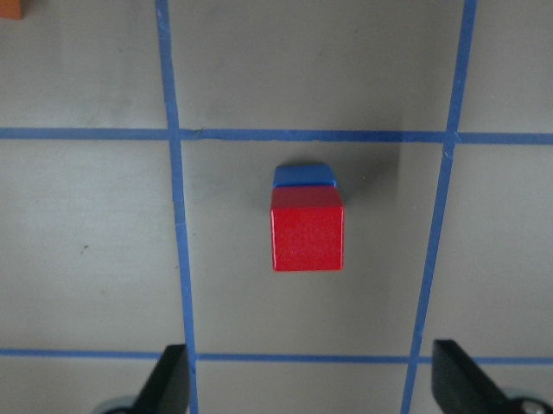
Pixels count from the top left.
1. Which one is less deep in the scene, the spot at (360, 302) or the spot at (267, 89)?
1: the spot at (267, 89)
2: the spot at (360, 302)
1
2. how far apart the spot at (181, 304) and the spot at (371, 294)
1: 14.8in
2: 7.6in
2
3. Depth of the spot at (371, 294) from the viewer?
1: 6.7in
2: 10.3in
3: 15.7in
3
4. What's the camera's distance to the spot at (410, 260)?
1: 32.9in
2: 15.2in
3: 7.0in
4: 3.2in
2
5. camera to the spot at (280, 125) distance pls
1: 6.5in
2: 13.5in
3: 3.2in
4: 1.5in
2
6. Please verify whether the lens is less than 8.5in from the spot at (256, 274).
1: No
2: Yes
1
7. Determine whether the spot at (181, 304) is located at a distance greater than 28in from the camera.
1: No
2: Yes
1
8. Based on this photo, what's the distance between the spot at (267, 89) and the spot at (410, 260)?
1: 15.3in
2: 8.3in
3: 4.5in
2
